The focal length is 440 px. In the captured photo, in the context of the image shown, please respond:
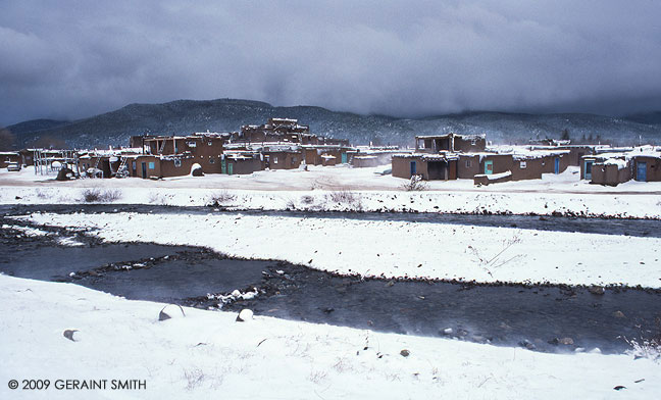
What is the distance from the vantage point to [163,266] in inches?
670

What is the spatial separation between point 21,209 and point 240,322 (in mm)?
31547

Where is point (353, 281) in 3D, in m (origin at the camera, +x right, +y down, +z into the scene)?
(0.80, 2.83, 15.21)

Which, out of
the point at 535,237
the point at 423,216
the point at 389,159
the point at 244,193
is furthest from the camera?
the point at 389,159

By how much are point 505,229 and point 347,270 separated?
1001cm

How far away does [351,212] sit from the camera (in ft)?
96.8

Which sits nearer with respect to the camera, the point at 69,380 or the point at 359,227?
the point at 69,380

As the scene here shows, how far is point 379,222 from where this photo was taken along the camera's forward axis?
24.1 m

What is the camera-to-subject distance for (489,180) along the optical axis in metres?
42.6

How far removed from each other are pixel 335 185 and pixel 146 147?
1439 inches

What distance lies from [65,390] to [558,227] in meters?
23.8

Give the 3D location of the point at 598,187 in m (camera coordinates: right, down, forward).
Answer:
(22.78, -1.08, 37.09)

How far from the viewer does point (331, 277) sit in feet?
51.7

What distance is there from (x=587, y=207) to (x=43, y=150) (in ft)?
241

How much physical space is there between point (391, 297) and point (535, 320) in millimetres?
3995

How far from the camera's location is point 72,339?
23.5 ft

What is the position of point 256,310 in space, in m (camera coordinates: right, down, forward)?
(-2.01, 3.01, 11.87)

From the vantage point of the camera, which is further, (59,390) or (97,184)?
(97,184)

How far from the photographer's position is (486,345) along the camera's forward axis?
9.45 meters

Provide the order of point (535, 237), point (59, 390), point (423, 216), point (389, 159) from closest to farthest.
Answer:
point (59, 390) → point (535, 237) → point (423, 216) → point (389, 159)

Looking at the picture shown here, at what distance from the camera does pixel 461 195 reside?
104ft

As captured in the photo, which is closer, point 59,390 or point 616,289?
point 59,390

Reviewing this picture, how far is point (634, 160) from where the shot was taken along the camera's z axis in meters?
40.2
